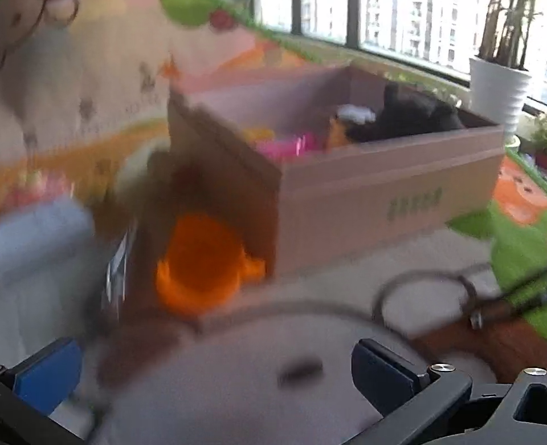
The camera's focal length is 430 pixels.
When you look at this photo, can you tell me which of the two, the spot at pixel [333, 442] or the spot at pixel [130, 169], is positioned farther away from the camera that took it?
the spot at pixel [130, 169]
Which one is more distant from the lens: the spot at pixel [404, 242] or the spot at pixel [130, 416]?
the spot at pixel [404, 242]
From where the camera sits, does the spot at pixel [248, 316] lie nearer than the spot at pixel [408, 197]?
yes
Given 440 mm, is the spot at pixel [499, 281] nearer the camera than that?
yes
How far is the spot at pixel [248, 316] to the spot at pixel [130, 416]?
~78 mm
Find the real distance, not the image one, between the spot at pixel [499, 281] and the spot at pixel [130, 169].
~296 mm
